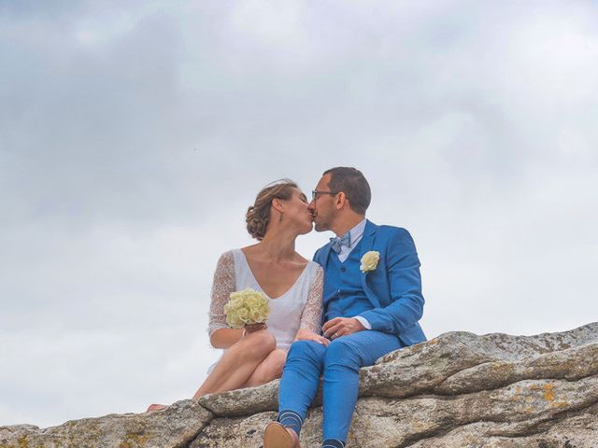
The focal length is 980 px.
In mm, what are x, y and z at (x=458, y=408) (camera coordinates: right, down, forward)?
(1252, 1450, 7691)

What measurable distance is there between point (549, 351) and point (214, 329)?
3.07 meters

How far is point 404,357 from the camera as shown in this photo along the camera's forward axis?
8.05 m

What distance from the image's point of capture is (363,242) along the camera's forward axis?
30.6 ft

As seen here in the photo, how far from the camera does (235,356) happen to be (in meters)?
8.56

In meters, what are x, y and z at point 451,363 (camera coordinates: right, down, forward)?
(1.24, 1.13, 7.91)

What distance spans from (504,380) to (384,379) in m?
0.94

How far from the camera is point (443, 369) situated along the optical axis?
25.9ft

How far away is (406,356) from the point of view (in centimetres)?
806

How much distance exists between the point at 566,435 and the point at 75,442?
13.4 ft

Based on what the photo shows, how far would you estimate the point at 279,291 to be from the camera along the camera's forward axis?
31.3ft

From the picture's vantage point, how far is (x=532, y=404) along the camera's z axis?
7449 millimetres

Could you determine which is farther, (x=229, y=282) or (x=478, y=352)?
(x=229, y=282)

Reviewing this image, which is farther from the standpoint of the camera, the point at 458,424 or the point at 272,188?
the point at 272,188

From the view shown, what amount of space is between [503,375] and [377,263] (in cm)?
173

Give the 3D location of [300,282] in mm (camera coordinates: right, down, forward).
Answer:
(14, 564, 9453)

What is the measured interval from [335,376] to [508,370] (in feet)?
4.51

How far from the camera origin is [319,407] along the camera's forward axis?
26.0ft

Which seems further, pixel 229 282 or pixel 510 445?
pixel 229 282

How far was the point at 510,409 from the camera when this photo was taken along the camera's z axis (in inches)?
295

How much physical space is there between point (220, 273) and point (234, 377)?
1329 mm
